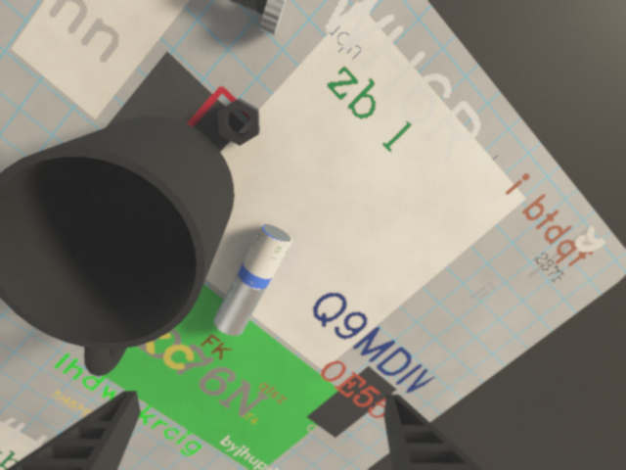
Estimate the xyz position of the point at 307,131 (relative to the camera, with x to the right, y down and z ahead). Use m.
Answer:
(-0.003, -0.053, 0.224)

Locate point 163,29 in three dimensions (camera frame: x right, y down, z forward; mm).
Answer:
(-70, -96, 204)

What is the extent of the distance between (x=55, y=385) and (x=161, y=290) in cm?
13.8

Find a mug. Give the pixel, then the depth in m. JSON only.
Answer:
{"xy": [112, 234], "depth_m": 0.235}

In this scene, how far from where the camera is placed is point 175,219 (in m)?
0.234

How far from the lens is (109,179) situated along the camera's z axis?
0.225 m

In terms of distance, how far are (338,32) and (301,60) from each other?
22mm

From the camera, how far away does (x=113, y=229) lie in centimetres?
23.5

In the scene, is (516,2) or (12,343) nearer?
(516,2)

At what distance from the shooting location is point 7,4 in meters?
0.197

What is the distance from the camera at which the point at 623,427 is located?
1.023ft

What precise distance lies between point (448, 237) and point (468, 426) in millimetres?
147

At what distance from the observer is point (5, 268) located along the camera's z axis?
15.9 cm

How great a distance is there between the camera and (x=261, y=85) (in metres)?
0.215

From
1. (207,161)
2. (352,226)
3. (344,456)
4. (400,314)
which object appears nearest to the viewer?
(207,161)

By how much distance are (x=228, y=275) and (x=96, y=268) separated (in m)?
0.071

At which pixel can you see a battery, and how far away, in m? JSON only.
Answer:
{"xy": [252, 279], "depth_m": 0.234}

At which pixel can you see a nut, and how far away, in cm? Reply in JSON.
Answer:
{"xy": [229, 131], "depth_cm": 21.3}

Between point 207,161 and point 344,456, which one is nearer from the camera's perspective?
point 207,161

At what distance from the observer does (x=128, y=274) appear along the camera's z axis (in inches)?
8.45
